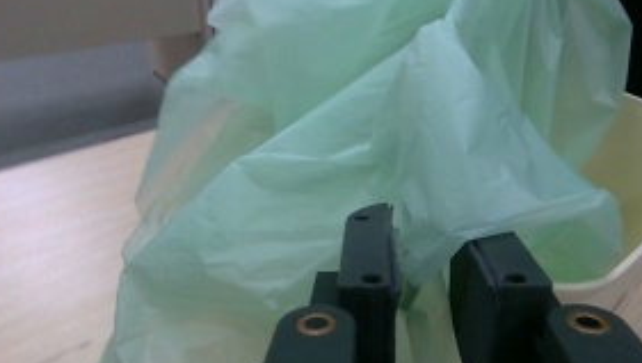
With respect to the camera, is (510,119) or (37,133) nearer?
(510,119)

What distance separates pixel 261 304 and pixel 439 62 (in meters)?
0.072

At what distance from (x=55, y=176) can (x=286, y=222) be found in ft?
1.108

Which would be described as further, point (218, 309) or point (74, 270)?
point (74, 270)

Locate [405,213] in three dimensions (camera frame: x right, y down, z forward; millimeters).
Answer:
(20, 7, 113)

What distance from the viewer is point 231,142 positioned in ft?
0.594

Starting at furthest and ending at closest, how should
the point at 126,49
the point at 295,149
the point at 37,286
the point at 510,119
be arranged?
the point at 126,49 → the point at 37,286 → the point at 295,149 → the point at 510,119

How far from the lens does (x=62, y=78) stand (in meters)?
2.115

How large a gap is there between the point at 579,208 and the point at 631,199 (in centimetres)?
16.0

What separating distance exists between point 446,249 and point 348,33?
10.1 cm

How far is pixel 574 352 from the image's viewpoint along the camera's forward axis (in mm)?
60

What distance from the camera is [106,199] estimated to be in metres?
0.387

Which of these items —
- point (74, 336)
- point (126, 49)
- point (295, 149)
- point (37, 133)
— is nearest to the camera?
point (295, 149)

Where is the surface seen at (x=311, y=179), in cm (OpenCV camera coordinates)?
(-0.2, 0.0, 14.0)

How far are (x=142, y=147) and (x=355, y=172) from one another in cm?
35.0

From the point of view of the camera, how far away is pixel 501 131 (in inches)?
4.32

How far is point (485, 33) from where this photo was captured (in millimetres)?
155

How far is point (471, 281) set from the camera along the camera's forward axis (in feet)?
0.277

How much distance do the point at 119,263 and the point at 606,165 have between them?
293 millimetres

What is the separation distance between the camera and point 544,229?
4.06 inches

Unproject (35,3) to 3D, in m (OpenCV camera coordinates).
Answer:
(-0.717, -0.449, 1.377)

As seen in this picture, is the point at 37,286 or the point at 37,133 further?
the point at 37,133

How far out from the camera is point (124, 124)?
1836mm
